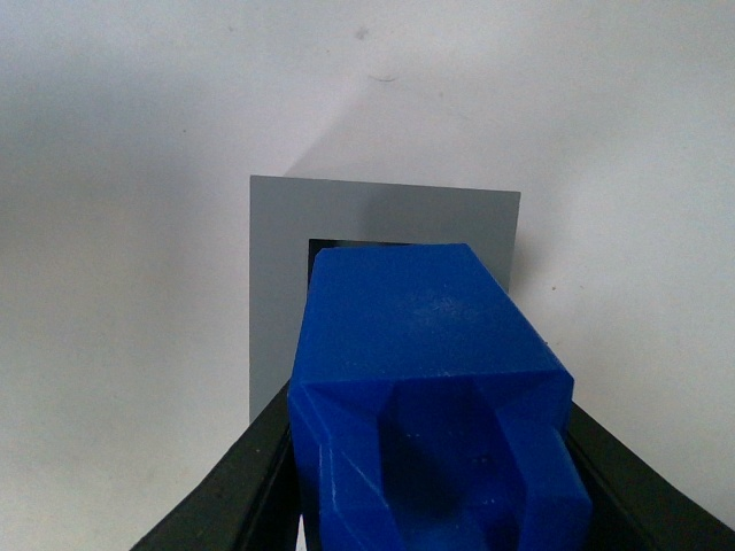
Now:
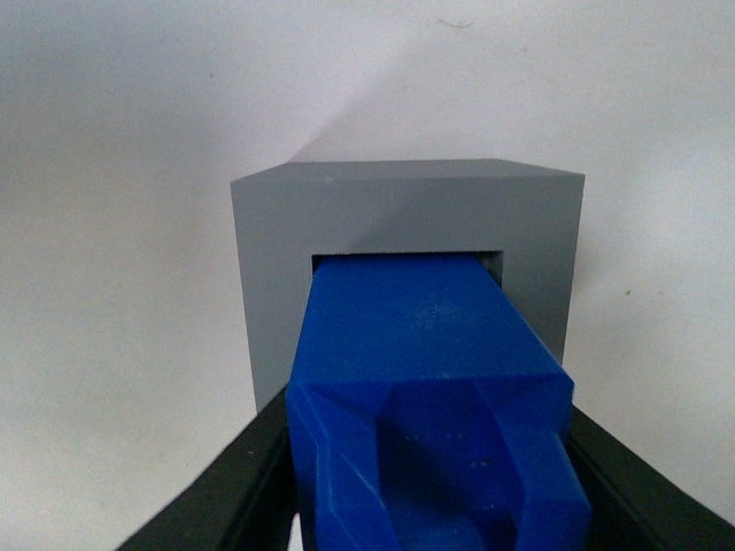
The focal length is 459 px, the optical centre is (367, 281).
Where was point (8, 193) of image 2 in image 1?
[7, 242]
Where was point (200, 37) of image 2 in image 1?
[173, 101]
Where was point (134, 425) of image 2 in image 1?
[125, 448]
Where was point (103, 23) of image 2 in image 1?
[91, 95]
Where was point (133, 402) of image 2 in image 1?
[123, 425]
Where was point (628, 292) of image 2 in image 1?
[554, 288]
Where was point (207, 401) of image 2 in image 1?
[192, 418]
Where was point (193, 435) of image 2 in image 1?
[180, 453]
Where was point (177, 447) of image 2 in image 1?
[166, 466]
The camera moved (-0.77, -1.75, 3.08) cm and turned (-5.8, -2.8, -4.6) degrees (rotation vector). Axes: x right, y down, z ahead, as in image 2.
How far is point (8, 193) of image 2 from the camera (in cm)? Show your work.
Same point in image 1: (7, 242)
Lens distortion: small
Without the rotation = (7, 242) rotated by (5.8, 2.8, 4.6) degrees = (42, 169)
Disparity in x = 42 - 8 = 34 px
Pixels from centre = 42 - 367 = -325 px
Depth = (focal length * move right - pixels from centre * move ahead) / disparity = (459 * (-0.77) - (-325) * 3.08) / 34 = (-353.43 - (-1001)) / 34 = 647.57 / 34 = 19.0 cm
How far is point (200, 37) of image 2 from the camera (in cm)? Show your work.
Same point in image 1: (173, 101)
Lens distortion: small
Without the rotation = (173, 101) rotated by (5.8, 2.8, 4.6) degrees = (208, 34)
Disparity in x = 208 - 200 = 8 px, too small to triangulate
Estimated depth ~ 18.1 cm
